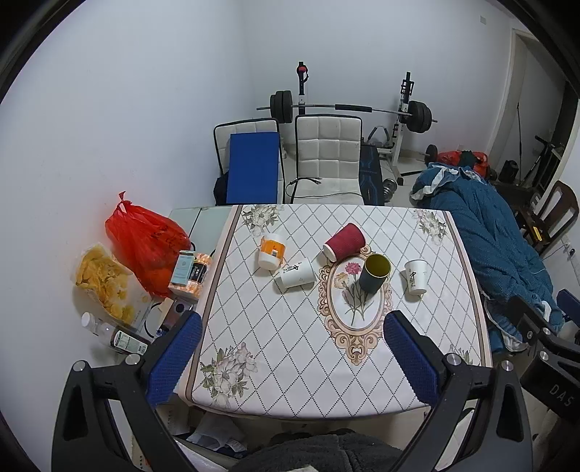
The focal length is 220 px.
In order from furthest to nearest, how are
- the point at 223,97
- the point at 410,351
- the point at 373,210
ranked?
the point at 223,97, the point at 373,210, the point at 410,351

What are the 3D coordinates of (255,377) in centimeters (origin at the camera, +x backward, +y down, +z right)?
(-48.7, 33.1, -9.1)

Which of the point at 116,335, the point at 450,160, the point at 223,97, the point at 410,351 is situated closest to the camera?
the point at 410,351

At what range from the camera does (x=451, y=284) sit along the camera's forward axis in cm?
59.0

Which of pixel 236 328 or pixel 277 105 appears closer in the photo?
pixel 236 328

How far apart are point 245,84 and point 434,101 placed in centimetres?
197.4

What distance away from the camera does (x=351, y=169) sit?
1.364m

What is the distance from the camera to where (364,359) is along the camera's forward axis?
495mm

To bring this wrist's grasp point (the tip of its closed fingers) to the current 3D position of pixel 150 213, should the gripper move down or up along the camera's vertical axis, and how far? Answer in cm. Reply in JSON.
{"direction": "up", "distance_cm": 13.8}

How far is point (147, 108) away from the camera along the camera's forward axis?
23.54 inches

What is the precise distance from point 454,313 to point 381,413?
370 mm

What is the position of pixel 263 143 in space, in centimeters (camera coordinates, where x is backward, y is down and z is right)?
(-120.1, -59.9, -16.3)

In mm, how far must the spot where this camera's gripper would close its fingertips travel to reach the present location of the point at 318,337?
466

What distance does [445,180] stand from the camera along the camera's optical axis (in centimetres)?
146.8

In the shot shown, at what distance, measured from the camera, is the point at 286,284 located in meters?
0.605

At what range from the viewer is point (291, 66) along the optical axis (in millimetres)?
1600

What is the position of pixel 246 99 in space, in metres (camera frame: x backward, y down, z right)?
(-1.660, -1.323, -0.404)

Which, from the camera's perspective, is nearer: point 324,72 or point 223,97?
point 223,97

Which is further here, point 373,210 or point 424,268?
point 373,210

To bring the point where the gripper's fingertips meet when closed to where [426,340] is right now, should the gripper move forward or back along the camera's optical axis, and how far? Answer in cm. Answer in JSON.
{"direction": "back", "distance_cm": 4.8}

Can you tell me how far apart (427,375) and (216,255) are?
28.67 inches

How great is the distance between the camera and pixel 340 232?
0.659m

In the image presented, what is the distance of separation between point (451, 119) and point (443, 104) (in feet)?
0.802

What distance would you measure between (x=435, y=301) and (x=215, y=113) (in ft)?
4.908

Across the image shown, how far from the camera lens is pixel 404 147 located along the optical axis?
88.99 inches

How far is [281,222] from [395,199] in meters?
1.541

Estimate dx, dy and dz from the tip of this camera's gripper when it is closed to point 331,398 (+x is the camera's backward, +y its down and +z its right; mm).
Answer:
(-311, 334, 96)
